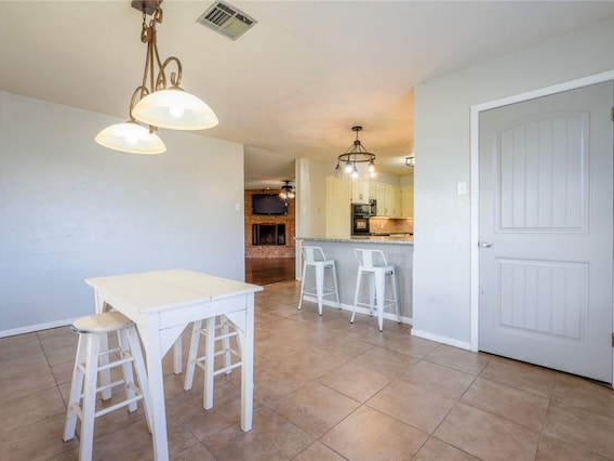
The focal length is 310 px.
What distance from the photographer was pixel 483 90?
258 centimetres

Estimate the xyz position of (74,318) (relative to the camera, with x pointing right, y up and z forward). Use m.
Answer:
(-2.63, -1.00, 3.60)

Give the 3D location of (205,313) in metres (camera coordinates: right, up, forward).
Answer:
(-0.50, -0.41, 1.56)

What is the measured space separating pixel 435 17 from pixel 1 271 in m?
4.43

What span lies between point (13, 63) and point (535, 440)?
4.48 meters

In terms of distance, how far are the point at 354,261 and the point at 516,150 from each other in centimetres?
218

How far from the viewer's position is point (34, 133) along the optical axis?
3.35 metres

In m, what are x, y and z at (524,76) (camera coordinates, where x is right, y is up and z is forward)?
(1.69, 1.19, 2.38)

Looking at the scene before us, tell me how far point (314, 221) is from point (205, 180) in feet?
8.35

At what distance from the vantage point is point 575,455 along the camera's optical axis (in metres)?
1.46

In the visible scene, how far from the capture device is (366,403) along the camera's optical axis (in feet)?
6.37

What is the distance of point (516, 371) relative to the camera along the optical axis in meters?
2.30

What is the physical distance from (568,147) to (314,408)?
2.50 m

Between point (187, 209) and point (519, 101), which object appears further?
point (187, 209)

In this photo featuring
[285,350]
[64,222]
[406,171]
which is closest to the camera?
[285,350]

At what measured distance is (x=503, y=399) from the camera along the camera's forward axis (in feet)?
6.37

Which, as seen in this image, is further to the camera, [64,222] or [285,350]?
[64,222]

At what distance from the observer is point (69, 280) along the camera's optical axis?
140 inches

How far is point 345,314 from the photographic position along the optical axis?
153 inches

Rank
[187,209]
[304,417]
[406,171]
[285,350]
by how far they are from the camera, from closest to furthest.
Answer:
[304,417] → [285,350] → [187,209] → [406,171]

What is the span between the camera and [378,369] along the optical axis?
2390 mm

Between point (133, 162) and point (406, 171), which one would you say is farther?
point (406, 171)

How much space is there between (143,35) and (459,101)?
246 cm
